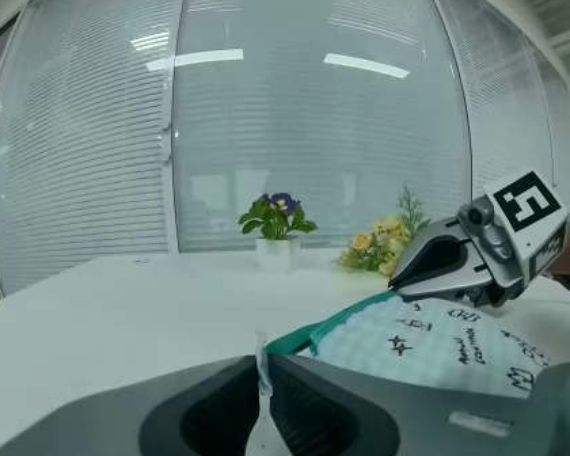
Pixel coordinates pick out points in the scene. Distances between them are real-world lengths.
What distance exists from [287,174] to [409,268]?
0.44 meters

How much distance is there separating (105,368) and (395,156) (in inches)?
31.55

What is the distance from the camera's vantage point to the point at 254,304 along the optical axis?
25.2 cm

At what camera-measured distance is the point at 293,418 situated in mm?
67

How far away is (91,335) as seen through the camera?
15.0cm

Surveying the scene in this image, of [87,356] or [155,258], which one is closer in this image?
[87,356]

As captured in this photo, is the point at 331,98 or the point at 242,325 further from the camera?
the point at 331,98

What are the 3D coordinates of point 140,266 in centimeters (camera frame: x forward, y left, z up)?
(41.4, 34.4, -8.5)

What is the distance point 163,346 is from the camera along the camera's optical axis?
15.6 centimetres

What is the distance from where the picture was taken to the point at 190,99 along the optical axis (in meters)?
0.53

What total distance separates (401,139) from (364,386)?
745 mm

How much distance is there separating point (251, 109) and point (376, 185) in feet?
1.42

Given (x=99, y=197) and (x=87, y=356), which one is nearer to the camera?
(x=87, y=356)

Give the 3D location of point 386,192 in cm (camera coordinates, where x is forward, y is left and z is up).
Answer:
(62.8, -32.1, 11.9)

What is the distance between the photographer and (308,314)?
228mm

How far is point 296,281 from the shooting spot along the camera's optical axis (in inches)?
13.24

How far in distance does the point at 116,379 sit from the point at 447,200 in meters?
0.95

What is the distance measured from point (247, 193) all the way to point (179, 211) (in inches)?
8.12

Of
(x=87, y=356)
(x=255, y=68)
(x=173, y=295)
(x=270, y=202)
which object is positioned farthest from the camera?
(x=255, y=68)

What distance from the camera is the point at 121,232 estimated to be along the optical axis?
52.7 cm

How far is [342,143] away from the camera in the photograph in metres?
0.59

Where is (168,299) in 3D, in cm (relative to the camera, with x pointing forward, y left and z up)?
(25.8, 16.9, -10.1)

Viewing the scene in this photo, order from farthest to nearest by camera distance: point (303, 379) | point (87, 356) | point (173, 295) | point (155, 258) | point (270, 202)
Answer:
1. point (155, 258)
2. point (270, 202)
3. point (173, 295)
4. point (87, 356)
5. point (303, 379)
